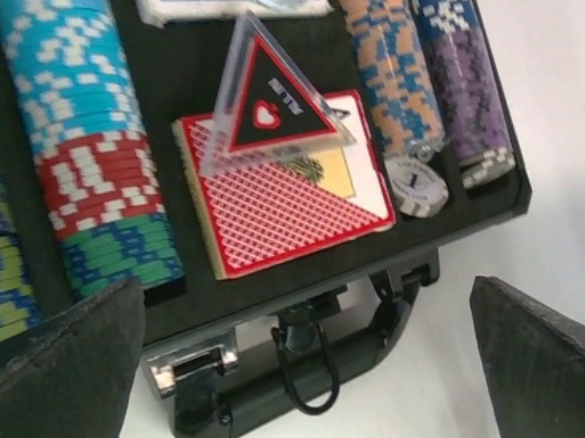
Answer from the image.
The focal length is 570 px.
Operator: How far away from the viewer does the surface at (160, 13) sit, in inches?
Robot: 8.8
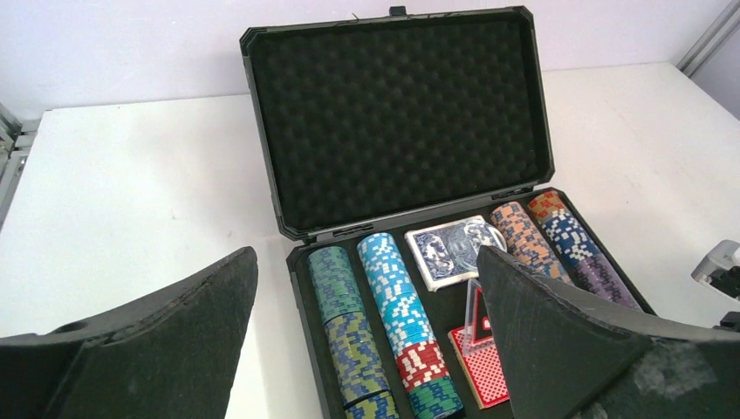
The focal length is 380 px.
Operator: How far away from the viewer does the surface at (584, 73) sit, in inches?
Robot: 27.7
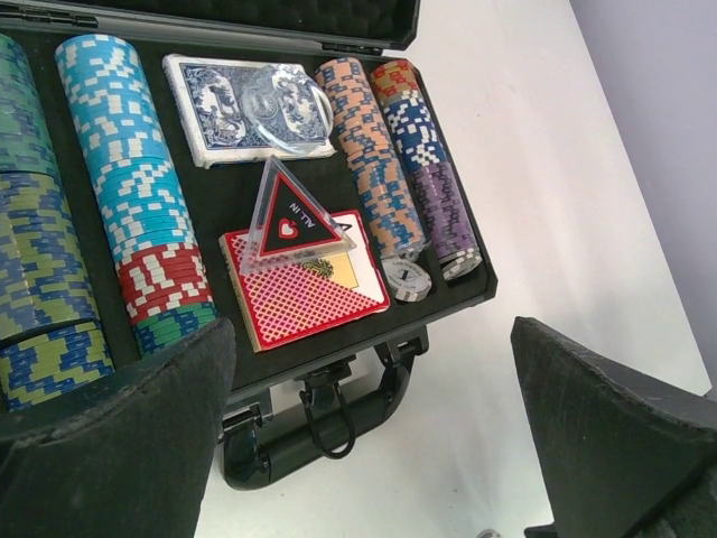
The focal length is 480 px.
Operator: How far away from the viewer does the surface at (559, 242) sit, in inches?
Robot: 21.3
